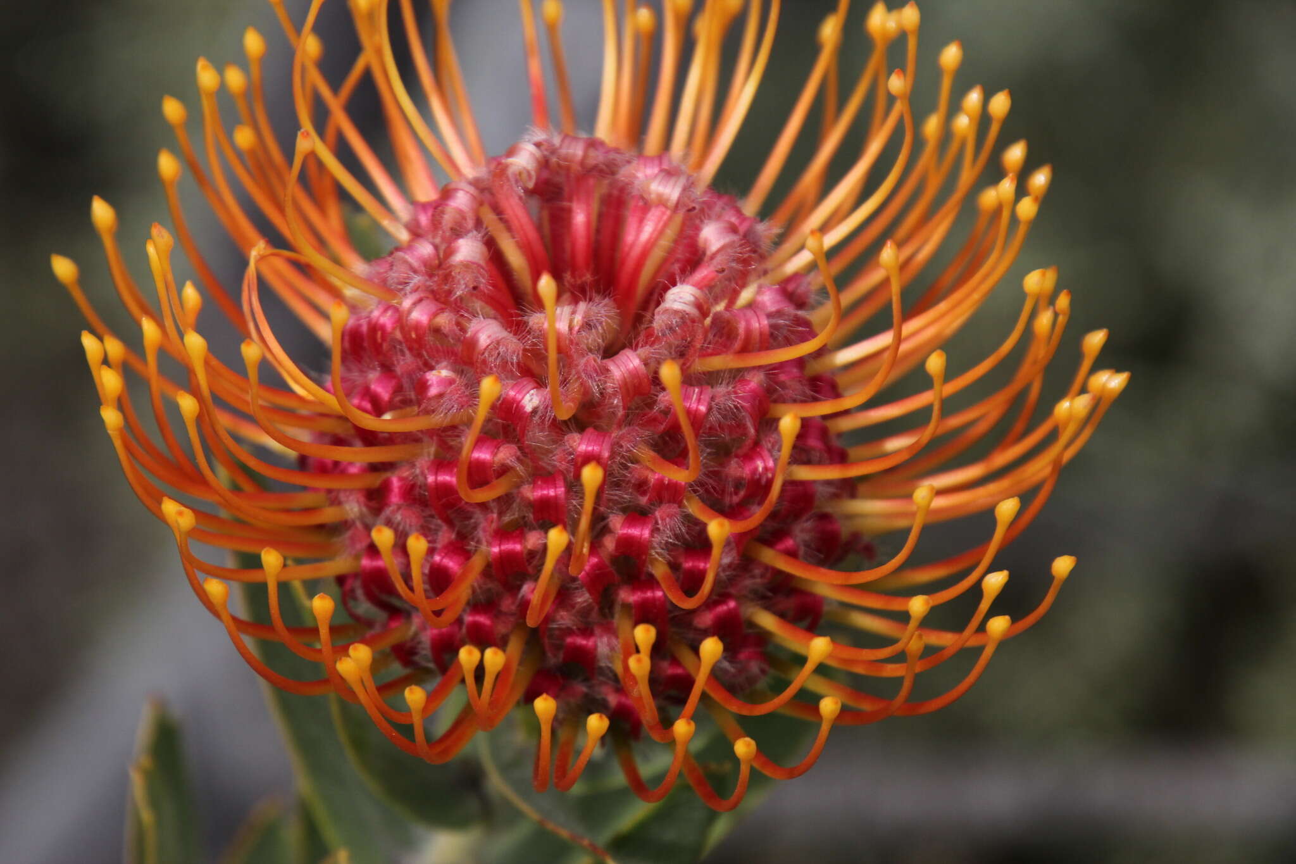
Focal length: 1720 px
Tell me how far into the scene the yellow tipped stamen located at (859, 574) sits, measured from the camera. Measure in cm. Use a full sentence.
The distance between the lens and the yellow tipped stamen located at (859, 574) is 15.5cm.
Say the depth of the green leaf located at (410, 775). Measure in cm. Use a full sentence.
The camera sees the green leaf located at (410, 775) at a depth of 17.2cm.
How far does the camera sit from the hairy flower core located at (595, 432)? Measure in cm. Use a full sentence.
The scene depth at the hairy flower core located at (595, 432) is 15.5cm.
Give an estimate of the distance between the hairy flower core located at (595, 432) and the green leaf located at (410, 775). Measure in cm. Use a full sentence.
Between the hairy flower core located at (595, 432) and the green leaf located at (410, 775), the distance is 4.3cm.
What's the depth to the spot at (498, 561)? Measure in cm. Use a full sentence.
From the viewpoint of this photo, the spot at (498, 561) is 15.5cm away.
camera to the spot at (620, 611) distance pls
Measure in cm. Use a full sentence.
The camera is separated from the spot at (620, 611) by 15.8cm.
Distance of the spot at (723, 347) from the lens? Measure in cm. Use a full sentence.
As far as I can tell, the spot at (723, 347) is 16.3cm from the camera.
